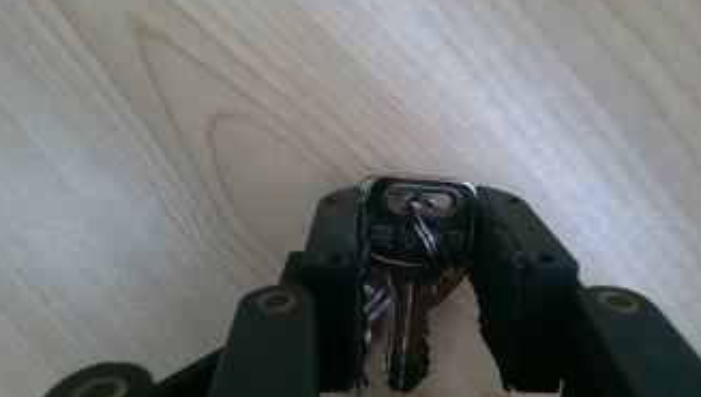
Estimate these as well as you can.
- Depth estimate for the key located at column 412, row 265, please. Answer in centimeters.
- 9.1 centimeters.
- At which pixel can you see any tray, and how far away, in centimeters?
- The camera can't see the tray from here.
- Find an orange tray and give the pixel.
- No orange tray in view, so I can't say.
